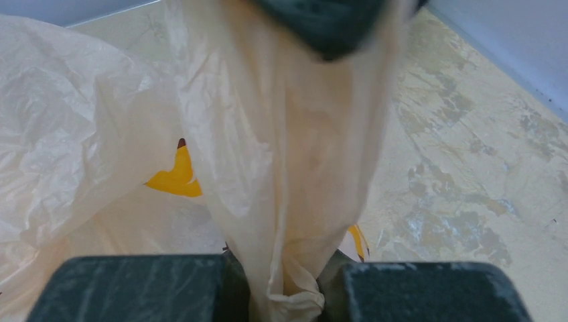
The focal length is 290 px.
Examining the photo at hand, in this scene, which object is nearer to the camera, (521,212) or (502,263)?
(502,263)

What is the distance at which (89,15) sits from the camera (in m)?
0.538

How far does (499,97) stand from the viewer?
37.2 cm

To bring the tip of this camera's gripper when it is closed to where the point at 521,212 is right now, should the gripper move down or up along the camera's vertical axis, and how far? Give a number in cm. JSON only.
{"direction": "down", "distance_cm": 2.3}

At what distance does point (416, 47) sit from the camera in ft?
1.394

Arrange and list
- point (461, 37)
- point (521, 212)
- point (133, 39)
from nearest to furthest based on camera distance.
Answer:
1. point (521, 212)
2. point (461, 37)
3. point (133, 39)

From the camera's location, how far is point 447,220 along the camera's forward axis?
0.295 metres

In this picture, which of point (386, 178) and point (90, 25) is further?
point (90, 25)

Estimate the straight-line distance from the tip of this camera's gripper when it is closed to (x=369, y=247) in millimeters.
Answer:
169

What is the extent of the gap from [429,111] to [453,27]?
0.184 meters

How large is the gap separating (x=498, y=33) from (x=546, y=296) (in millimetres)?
357

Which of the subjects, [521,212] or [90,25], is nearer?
[521,212]

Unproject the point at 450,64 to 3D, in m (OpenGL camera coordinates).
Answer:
(0.226, 0.141, -0.405)

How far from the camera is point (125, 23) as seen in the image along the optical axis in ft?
1.605

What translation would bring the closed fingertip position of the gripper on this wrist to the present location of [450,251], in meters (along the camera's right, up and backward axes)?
(0.158, -0.057, -0.132)

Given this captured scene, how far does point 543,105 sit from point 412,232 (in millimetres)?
254

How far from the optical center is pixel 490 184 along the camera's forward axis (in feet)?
1.024

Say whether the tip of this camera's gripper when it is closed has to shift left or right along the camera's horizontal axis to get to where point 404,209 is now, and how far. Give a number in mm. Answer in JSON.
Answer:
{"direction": "right", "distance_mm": 123}

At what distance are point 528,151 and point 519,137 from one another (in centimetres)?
2.0

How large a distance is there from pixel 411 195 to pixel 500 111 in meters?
0.174

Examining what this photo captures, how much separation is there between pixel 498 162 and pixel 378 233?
0.166m

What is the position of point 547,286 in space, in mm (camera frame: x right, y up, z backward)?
(234, -110, -261)

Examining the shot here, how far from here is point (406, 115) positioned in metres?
0.364

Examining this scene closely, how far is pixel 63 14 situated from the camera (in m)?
0.525

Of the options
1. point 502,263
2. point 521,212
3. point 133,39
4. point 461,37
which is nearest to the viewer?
point 502,263

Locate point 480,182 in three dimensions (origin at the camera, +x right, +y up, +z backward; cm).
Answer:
(20.9, -1.9, -31.5)

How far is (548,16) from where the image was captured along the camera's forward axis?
1.174 ft
